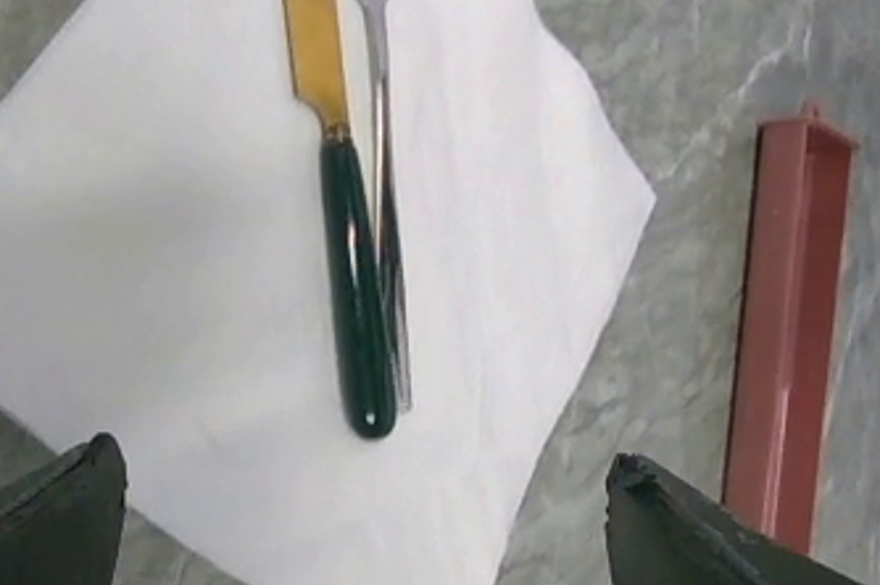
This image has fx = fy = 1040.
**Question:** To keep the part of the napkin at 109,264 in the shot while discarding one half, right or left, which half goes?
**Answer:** right

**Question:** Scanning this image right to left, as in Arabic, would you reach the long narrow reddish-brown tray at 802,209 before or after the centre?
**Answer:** before

